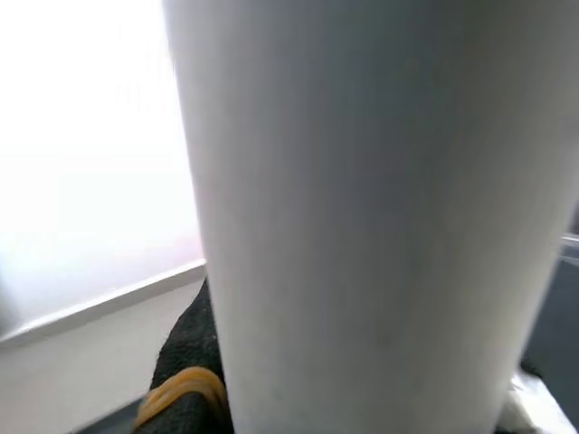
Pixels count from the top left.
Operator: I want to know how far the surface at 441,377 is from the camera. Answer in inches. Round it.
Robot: 2 in
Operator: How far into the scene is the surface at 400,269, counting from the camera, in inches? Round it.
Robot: 2 in
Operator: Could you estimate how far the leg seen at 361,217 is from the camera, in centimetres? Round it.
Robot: 4 cm
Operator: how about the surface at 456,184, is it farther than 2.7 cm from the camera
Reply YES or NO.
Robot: YES
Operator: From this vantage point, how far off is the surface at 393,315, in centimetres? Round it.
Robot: 5 cm
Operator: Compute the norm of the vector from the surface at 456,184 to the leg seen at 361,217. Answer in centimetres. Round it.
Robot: 1 cm
